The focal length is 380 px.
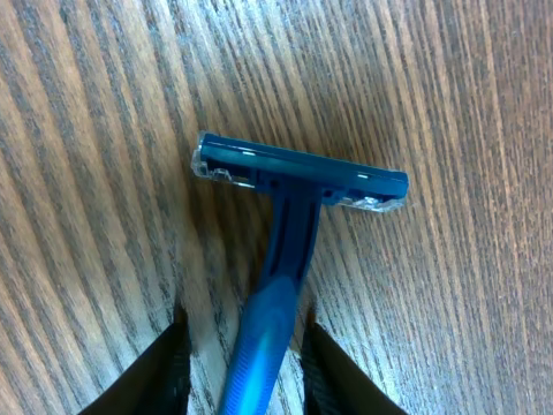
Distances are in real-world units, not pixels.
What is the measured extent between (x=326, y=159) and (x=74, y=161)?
54 millimetres

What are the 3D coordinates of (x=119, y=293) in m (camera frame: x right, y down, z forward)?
(-0.039, 0.021, 0.090)

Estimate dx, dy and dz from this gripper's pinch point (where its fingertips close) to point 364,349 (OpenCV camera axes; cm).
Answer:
(3.2, 0.4, 0.7)

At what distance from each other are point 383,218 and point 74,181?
2.80 inches

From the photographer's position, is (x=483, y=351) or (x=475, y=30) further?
(x=483, y=351)

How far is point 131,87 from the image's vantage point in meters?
0.075

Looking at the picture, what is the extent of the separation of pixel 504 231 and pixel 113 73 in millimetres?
96

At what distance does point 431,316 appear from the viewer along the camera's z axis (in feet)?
0.327

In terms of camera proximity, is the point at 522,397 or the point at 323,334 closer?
the point at 323,334

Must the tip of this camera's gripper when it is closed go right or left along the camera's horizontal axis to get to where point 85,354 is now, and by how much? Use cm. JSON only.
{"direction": "left", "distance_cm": 4.3}

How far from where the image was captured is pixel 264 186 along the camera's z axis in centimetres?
7.6

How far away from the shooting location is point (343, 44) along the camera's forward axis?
0.250 ft

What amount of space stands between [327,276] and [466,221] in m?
0.035

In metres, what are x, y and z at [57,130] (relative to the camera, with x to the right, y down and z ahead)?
(-0.047, -0.016, 0.077)

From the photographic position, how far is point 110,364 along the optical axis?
0.318ft

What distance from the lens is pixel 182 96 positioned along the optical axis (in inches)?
3.02

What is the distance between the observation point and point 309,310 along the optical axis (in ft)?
0.315

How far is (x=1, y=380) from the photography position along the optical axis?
3.79 inches

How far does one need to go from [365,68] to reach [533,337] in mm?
85

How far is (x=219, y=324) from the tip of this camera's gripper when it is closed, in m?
0.008

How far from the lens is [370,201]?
7.9 cm

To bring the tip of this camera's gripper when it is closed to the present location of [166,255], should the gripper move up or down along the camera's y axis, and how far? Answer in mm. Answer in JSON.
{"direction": "up", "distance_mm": 22}

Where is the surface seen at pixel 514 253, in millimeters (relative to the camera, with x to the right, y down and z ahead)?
(58, 11, 95)
